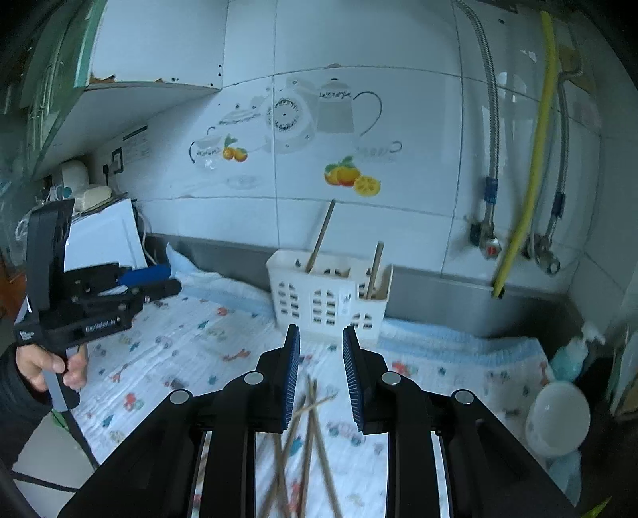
> From the camera's viewpoint, is point x=169, y=257 closer in than point x=367, y=267?
no
> Please report the distance between the lens and point x=429, y=319. I need it in centimetres.
44cm
> Camera distance of point x=481, y=328? I need it in centimetres.
41cm
